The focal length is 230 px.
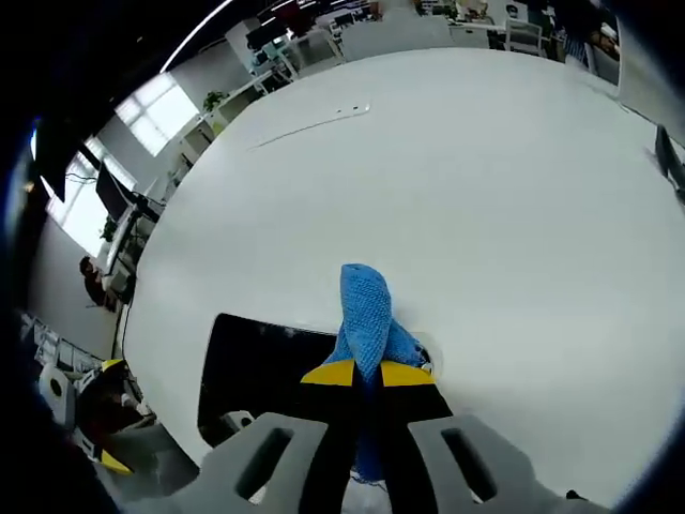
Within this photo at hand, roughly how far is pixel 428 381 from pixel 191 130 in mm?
5561

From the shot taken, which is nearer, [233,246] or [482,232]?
[482,232]

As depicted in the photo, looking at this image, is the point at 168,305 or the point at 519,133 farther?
the point at 168,305

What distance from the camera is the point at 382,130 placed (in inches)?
11.45

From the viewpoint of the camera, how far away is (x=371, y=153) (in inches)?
10.54

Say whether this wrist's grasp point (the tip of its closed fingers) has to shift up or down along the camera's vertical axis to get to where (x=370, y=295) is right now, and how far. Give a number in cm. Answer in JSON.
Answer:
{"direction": "up", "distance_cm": 3.7}

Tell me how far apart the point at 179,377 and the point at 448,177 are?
0.420m

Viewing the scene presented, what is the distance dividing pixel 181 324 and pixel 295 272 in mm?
217

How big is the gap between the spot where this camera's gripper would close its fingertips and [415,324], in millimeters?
44

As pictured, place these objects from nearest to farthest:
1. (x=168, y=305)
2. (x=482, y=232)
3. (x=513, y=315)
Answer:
(x=513, y=315)
(x=482, y=232)
(x=168, y=305)

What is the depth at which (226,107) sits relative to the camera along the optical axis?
2730 mm

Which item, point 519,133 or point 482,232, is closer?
point 482,232

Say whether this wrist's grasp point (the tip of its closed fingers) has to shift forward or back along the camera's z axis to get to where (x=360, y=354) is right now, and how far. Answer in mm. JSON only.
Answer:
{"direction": "back", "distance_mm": 28}

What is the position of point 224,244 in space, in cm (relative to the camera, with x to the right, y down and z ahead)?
(-19.0, -2.3, 29.0)

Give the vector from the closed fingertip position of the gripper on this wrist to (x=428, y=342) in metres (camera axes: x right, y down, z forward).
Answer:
(0.041, 0.002, 0.017)

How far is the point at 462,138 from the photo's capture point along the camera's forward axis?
23.0cm

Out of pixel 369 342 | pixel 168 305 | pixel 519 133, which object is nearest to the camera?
pixel 369 342

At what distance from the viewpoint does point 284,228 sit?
0.254 meters

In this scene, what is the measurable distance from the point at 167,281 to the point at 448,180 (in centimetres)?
48.9

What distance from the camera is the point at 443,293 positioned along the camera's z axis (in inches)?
6.22

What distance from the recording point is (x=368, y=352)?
9.9 cm

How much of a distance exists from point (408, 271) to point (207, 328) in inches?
9.57

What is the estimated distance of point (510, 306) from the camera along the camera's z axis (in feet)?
0.439

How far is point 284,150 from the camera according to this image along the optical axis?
36.8cm

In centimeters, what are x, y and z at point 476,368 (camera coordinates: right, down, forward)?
(8.4, 7.4, 12.4)

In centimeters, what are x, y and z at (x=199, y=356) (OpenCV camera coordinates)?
(-19.1, 11.8, 21.1)

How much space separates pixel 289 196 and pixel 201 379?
0.846ft
